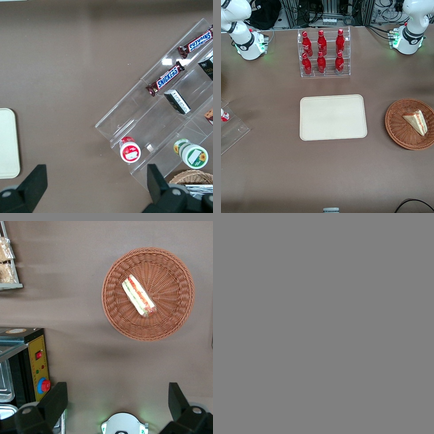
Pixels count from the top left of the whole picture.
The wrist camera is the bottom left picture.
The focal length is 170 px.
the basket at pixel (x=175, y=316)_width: 0.292 meters
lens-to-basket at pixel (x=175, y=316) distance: 0.587 meters
